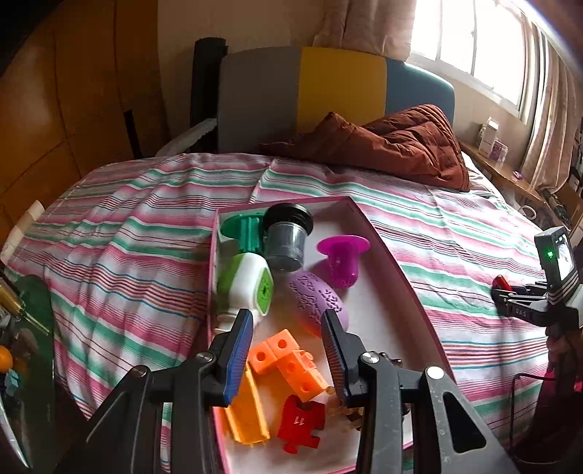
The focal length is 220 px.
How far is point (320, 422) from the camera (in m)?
0.127
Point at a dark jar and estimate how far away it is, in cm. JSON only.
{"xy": [286, 241], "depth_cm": 21.8}
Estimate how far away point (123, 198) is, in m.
0.370
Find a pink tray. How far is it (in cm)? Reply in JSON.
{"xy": [378, 288], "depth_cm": 22.6}
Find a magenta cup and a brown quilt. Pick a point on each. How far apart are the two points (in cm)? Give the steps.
Magenta cup: at (343, 259), depth ≈ 21.6 cm
Brown quilt: at (401, 146), depth ≈ 39.6 cm
Gap in the image plane ≈ 30.4 cm
Depth gap = 39.6 - 21.6 = 18.0 cm
Straight-line distance = sqrt(gap in the image plane^2 + depth gap^2) = sqrt(30.4^2 + 18.0^2) = 35.3 cm
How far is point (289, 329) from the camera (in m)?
0.196
